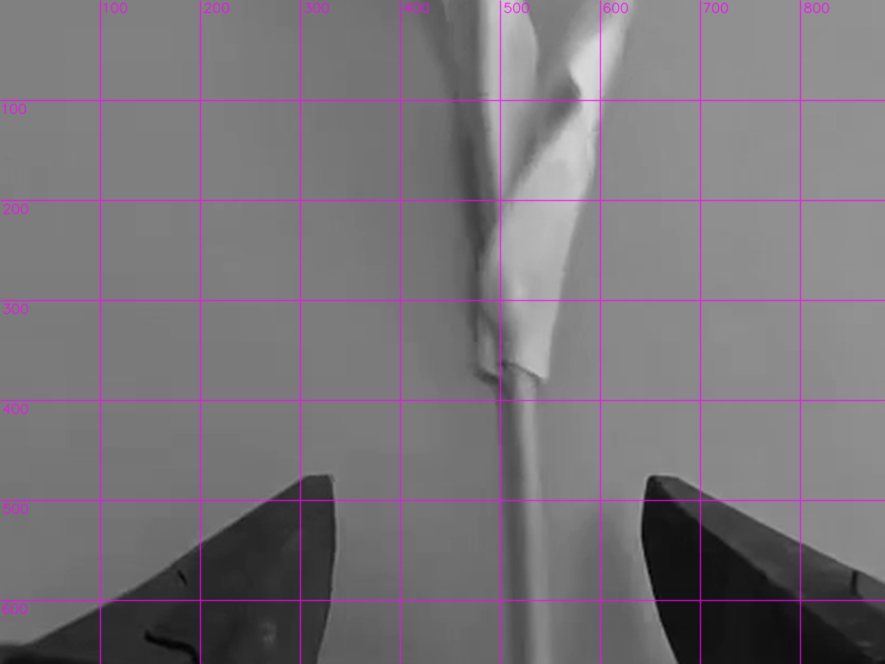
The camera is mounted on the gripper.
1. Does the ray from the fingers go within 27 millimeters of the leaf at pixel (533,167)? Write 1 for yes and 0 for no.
0
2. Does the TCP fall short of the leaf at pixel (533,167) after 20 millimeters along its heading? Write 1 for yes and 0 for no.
1
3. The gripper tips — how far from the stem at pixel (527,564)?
about 15 millimeters
